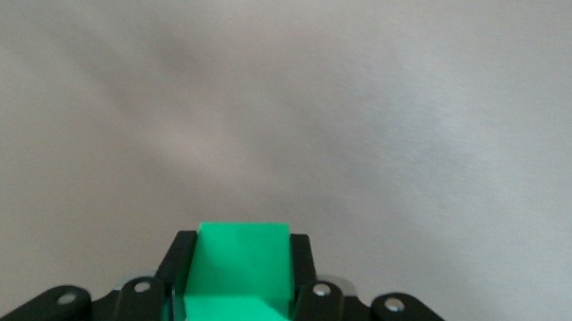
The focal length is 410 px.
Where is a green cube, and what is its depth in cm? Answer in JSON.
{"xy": [239, 286], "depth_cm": 12.4}
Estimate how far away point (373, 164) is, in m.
0.250
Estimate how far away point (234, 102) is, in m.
0.237
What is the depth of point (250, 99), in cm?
23.6
